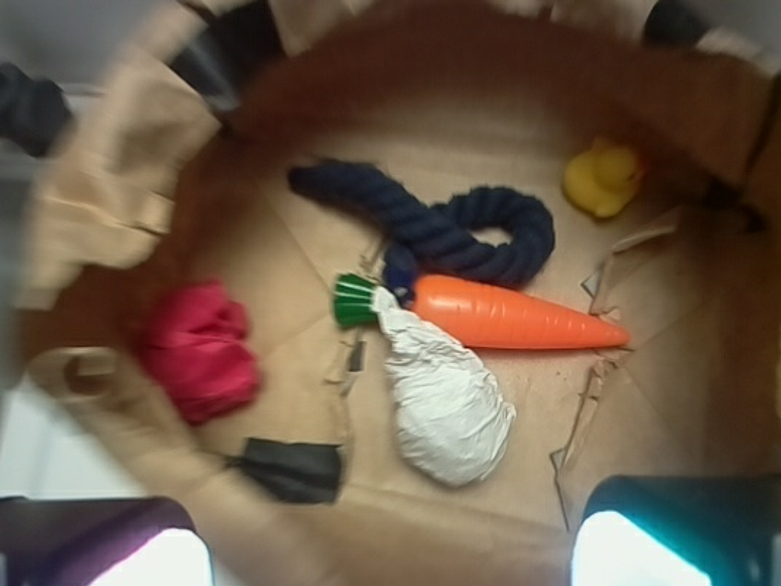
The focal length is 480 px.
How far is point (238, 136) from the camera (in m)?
0.239
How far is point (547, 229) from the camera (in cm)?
21.8
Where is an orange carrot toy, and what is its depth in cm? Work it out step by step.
Position in the image: (516, 317)
Edge pixels: (413, 302), (620, 345)
Size in the image = √((620 - 413)² + (345 - 302)²) = 211 px
Real size ≈ 9.6 cm
Distance = focal length × real size / size in the image = 480 × 9.6 / 211 = 21.8 cm
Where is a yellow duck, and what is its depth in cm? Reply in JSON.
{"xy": [601, 177], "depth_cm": 21.4}
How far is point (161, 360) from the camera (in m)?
0.186
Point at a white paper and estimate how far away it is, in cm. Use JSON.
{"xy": [446, 400], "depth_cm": 17.8}
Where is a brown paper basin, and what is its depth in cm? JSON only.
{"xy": [99, 190], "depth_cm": 14.1}
